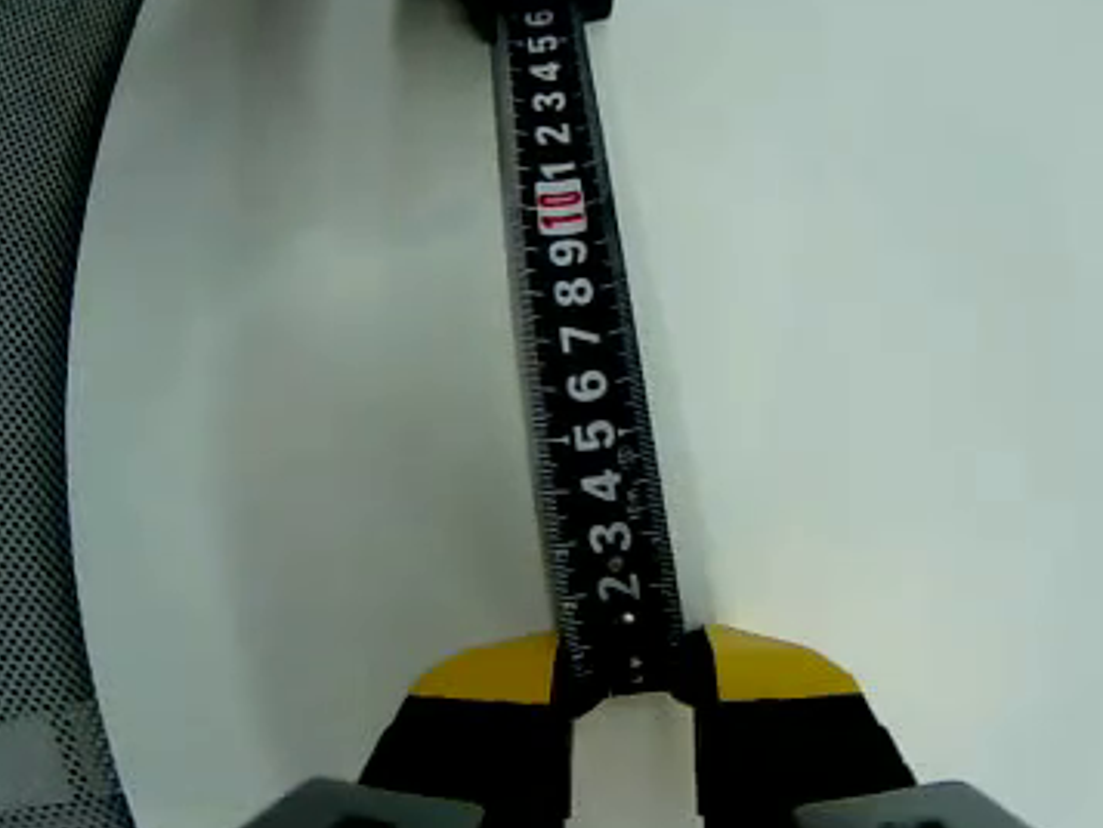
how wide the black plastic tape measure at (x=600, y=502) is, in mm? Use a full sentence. Width-wise, the black plastic tape measure at (x=600, y=502) comes in at 23 millimeters.
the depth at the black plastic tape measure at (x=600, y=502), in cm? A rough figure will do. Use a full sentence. The estimated depth of the black plastic tape measure at (x=600, y=502) from the camera is 12 centimeters.
